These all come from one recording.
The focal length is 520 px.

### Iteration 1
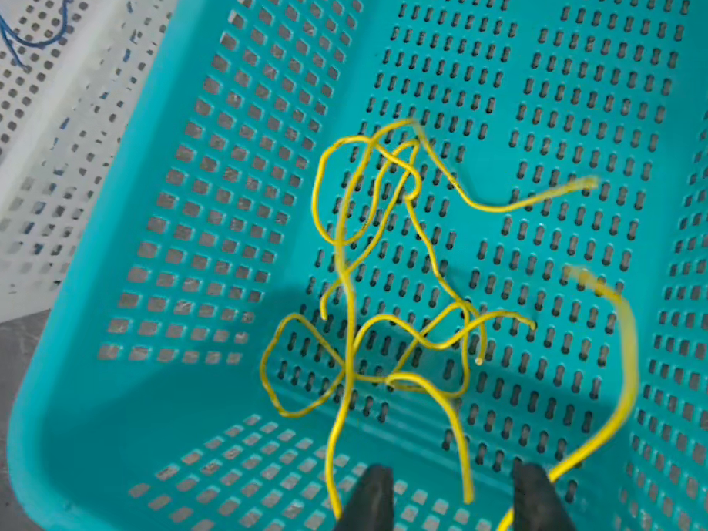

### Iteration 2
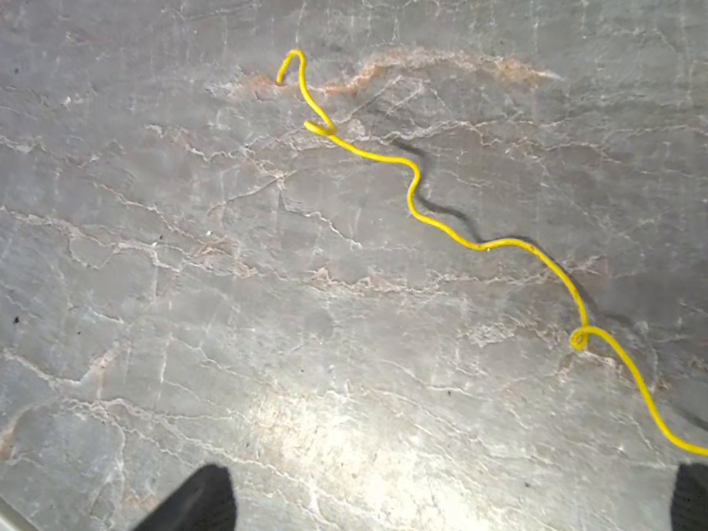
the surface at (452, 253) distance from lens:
9.4 in
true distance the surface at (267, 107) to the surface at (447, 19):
4.2 in
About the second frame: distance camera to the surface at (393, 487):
9.6 in
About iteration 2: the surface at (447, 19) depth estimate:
9.7 in
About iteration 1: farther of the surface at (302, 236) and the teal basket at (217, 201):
the surface at (302, 236)
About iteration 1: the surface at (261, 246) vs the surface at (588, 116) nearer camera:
the surface at (588, 116)
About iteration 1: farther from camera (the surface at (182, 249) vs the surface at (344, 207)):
the surface at (344, 207)
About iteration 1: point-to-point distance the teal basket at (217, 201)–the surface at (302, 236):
2.3 in
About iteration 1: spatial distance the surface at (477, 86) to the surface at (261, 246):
5.7 in
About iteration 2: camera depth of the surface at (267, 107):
11.2 in
